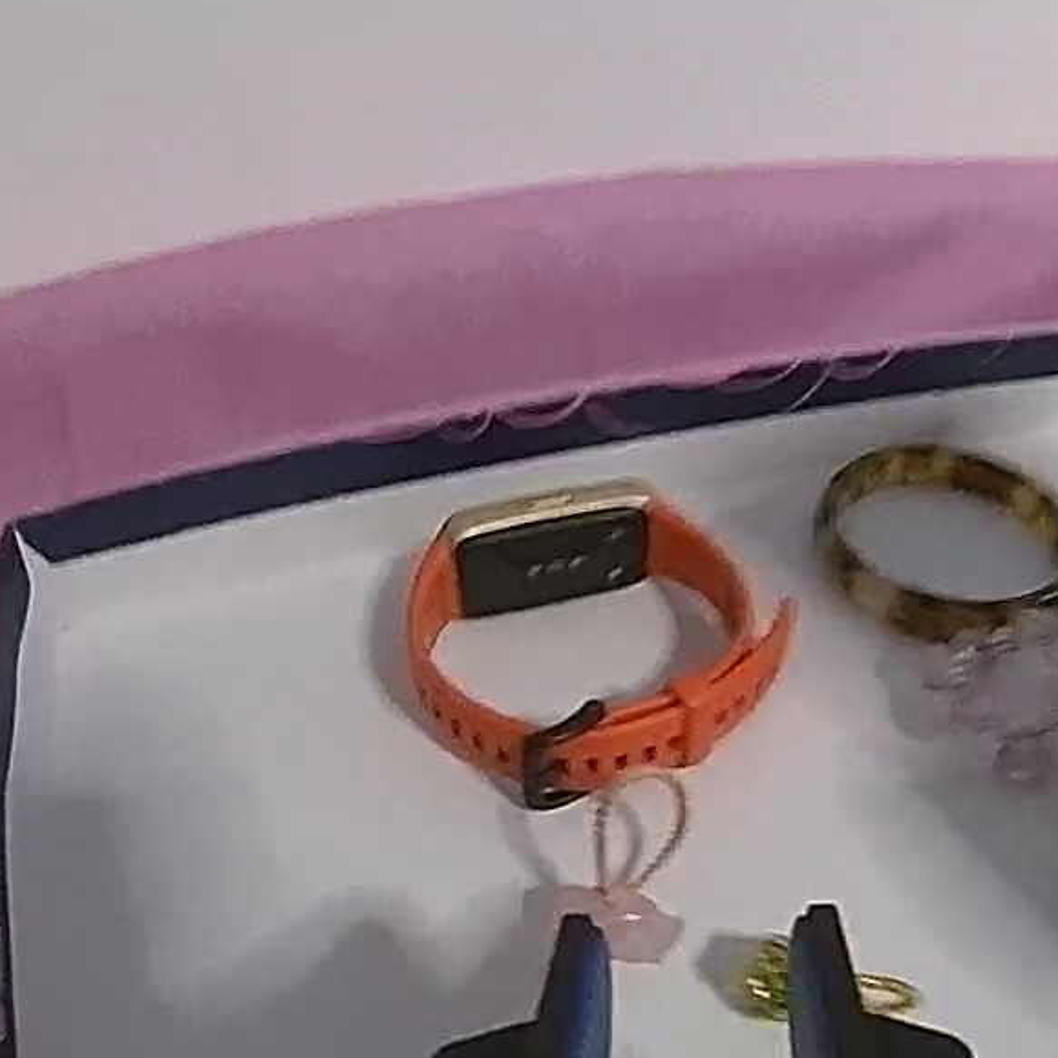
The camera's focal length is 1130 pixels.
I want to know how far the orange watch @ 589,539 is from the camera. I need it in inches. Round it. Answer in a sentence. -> The estimated depth of the orange watch @ 589,539 from the camera is 9in.
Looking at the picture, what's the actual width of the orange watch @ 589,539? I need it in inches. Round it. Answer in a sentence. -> A gripper closing on the orange watch @ 589,539 needs an opening of about 3in.
